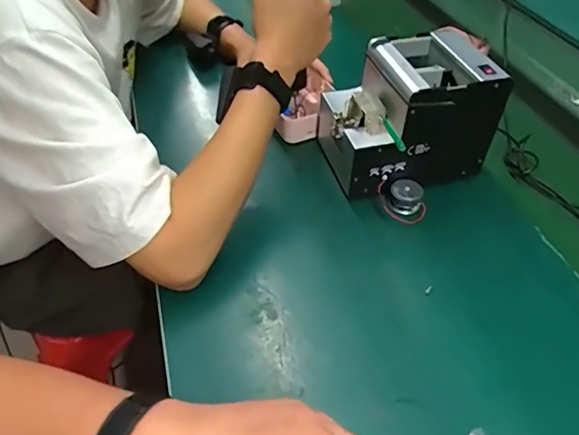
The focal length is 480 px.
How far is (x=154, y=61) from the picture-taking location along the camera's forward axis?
2.549 feet

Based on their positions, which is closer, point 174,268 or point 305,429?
point 305,429

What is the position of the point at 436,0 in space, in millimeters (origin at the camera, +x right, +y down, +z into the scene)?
(359, -531, 1168)

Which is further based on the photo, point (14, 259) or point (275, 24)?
point (14, 259)

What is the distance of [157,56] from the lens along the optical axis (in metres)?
0.790

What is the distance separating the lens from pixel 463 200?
0.590 m

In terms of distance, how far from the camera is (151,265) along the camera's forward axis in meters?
0.448

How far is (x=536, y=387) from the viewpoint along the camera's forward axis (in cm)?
41.2

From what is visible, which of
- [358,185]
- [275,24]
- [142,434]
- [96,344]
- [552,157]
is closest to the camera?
[142,434]

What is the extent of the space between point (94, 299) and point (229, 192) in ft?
0.868

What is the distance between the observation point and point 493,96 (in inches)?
21.00

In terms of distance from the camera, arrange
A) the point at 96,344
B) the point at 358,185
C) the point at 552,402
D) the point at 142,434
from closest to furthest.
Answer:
the point at 142,434
the point at 552,402
the point at 358,185
the point at 96,344

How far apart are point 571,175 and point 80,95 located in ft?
2.025

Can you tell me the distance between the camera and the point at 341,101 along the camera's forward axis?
58.2 centimetres

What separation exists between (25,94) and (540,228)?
0.564 m

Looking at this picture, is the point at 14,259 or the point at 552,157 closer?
the point at 14,259

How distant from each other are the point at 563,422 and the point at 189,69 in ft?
2.300

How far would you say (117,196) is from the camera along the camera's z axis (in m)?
0.414

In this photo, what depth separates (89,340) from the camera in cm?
79.9

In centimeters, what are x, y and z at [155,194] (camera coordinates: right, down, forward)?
(-12.1, -2.1, 43.2)

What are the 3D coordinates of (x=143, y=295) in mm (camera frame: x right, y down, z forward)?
(-193, 103, 629)

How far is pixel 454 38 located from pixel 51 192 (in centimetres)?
46.8

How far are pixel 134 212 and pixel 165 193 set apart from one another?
0.114 feet
